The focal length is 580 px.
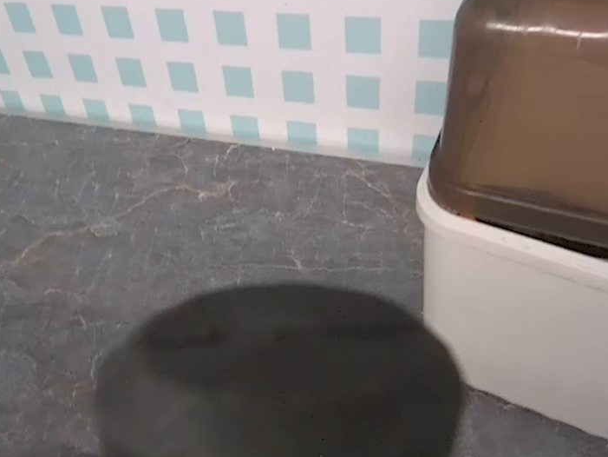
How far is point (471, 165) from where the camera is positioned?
0.833 feet

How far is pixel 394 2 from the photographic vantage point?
0.47 metres

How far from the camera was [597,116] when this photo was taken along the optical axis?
0.22 m

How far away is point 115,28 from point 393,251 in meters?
0.34

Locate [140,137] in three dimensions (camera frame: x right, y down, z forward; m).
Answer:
(-0.165, -0.085, 0.571)

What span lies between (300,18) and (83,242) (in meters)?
0.25

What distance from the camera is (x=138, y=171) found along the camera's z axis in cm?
53.3

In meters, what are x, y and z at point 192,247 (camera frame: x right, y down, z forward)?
(-0.091, 0.014, 0.461)

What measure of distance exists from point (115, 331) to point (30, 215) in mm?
166

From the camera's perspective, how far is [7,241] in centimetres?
48.1

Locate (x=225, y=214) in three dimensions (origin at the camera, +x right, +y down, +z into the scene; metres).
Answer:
(-0.068, -0.011, 0.484)

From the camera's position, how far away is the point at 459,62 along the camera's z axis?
234mm

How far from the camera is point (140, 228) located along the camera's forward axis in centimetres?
48.0

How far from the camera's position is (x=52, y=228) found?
48.8 centimetres

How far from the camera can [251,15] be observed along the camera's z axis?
0.51 metres

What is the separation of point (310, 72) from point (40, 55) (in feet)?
0.99

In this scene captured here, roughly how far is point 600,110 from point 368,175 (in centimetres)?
29.0
